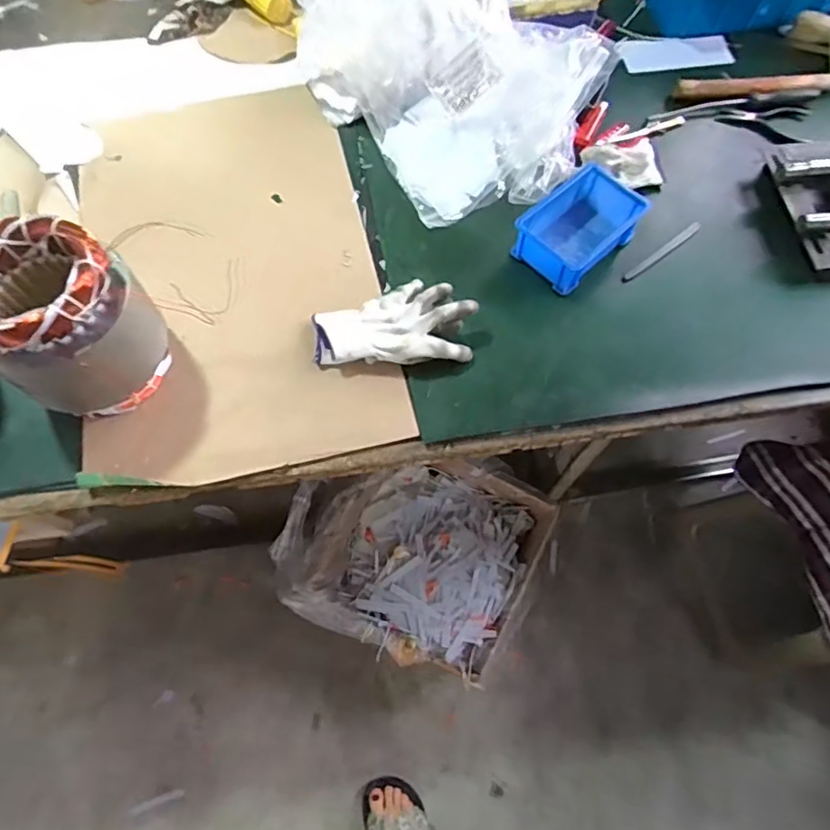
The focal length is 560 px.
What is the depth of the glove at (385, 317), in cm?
62.9
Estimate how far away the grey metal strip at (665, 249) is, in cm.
69.3
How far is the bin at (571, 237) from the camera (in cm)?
67.5
